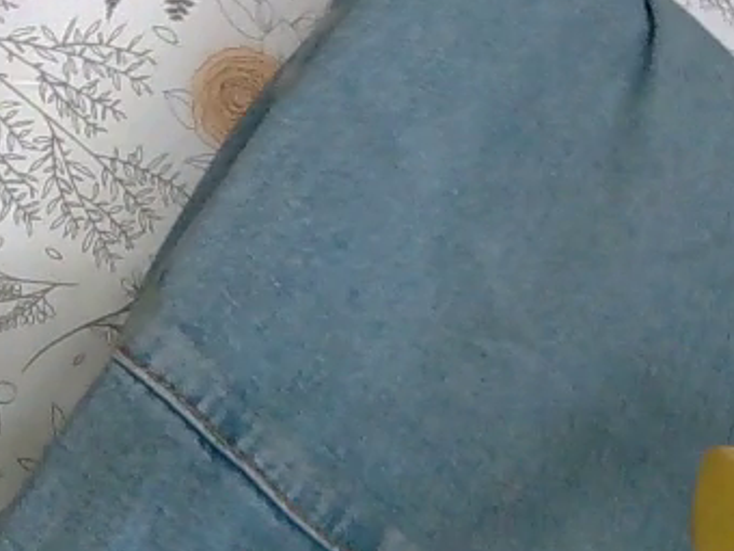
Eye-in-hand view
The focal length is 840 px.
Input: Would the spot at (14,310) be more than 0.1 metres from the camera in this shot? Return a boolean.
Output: true
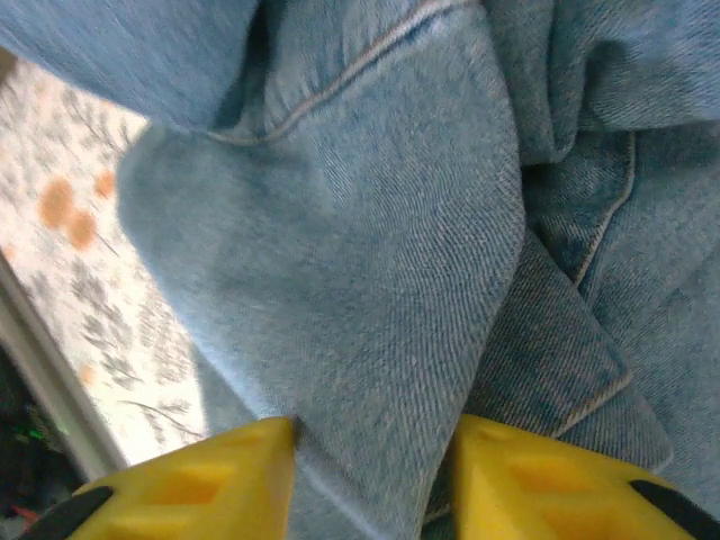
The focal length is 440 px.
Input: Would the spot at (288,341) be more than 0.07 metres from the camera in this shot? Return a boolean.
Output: true
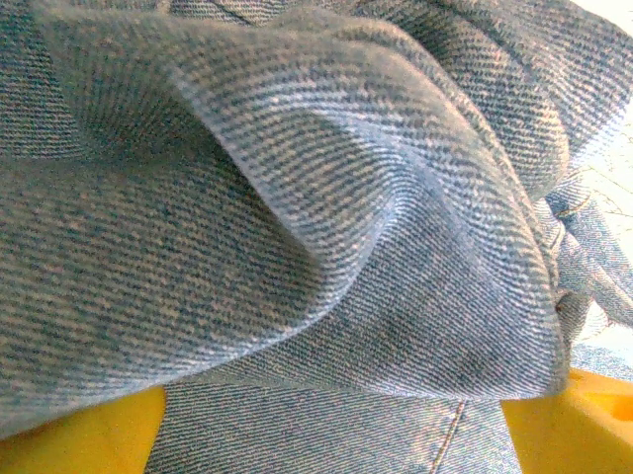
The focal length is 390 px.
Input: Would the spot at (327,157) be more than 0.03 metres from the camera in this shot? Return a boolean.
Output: true
